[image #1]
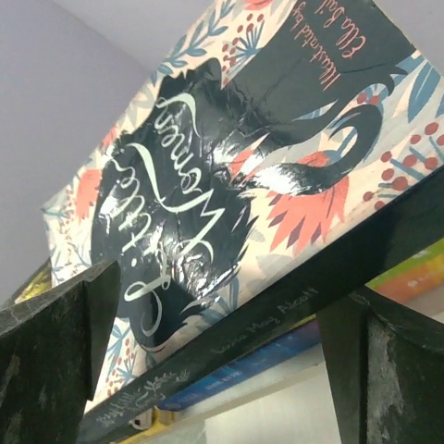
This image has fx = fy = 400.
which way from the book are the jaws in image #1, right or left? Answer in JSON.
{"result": "left"}
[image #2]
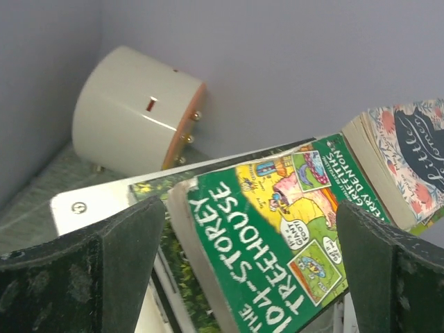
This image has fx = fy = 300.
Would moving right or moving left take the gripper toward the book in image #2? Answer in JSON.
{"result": "right"}
